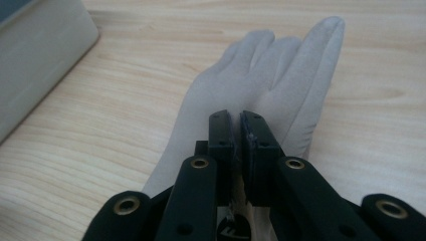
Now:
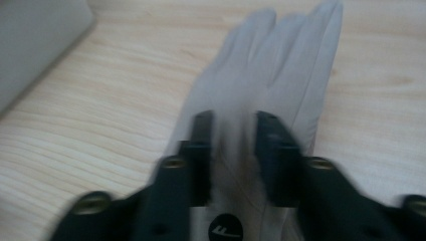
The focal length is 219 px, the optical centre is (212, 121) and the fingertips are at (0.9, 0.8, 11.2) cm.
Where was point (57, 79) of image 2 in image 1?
[66, 94]
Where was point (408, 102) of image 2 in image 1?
[400, 114]
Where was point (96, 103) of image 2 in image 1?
[104, 118]
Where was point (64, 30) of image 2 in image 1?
[71, 46]
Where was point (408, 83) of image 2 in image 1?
[400, 96]
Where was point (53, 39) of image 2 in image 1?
[61, 55]
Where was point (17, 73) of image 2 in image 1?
[28, 90]
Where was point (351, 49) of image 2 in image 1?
[347, 63]
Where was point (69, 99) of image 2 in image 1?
[77, 114]
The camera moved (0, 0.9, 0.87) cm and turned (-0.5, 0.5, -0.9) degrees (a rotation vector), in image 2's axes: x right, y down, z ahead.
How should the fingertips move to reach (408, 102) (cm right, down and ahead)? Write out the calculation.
Same point in image 1: (400, 114)
Lens distortion: small
Corrected for the turn = (400, 114) rotated by (0.5, -0.5, 0.9) degrees = (397, 115)
Shift in y = 115 - 102 = 13 px
Pixels from centre = 115 - 121 = -6 px
Depth = (focal length * move down - pixels from centre * move ahead) / shift = (219 * 0.9 - (-6) * 0.87) / 13 = (197.1 - (-5.22)) / 13 = 202.32 / 13 = 15.6 cm
Right of the camera ≈ 14.2 cm
Down from the camera ≈ -1.3 cm
From the fingertips = (right, down, depth) - fingertips = (14.2, -1.3, 15.6) - (0.9, 0.8, 11.2) = (13.3, -2.1, 4.4) cm
Would the fingertips close on that exact spot? no
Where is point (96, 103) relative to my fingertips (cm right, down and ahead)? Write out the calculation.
Same point in image 1: (104, 118)
Lens distortion: small
Corrected for the turn = (104, 118) rotated by (0.5, -0.5, 0.9) degrees = (102, 114)
Shift in y = 114 - 103 = 11 px
Pixels from centre = 114 - 121 = -7 px
Depth = (focal length * move down - pixels from centre * move ahead) / shift = (219 * 0.9 - (-7) * 0.87) / 11 = (197.1 - (-6.09)) / 11 = 203.19 / 11 = 18.5 cm
Right of the camera = (x - centre x) * depth / focal length = (96 - 212) * 18.5 / 219 = -9.8 cm
Down from the camera = (y - centre y) * depth / focal length = (103 - 121) * 18.5 / 219 = -1.5 cm
From the fingertips = (right, down, depth) - fingertips = (-9.8, -1.5, 18.5) - (0.9, 0.8, 11.2) = (-10.7, -2.3, 7.3) cm
Would the fingertips close on that exact spot? no
